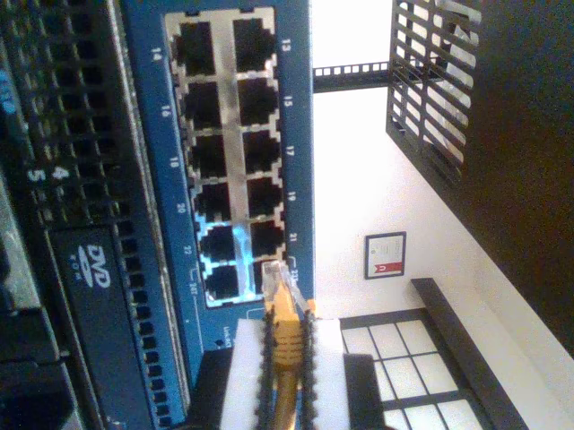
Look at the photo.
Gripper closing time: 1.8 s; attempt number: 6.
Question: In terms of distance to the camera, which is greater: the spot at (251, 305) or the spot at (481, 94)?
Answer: The spot at (481, 94)

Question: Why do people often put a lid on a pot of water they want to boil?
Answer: A lid keeps the heat in, so the water boils sooner.

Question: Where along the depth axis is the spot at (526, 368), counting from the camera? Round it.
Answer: 415 centimetres

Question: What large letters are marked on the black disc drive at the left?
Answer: DVD

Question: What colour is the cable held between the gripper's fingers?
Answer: The cable is yellow-orange.

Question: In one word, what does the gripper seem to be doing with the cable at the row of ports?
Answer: Plugging

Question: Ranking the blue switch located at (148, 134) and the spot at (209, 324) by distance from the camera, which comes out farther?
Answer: The spot at (209, 324)

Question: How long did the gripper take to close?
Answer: 1.8 s

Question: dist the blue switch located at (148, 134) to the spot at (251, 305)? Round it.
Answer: 6 centimetres

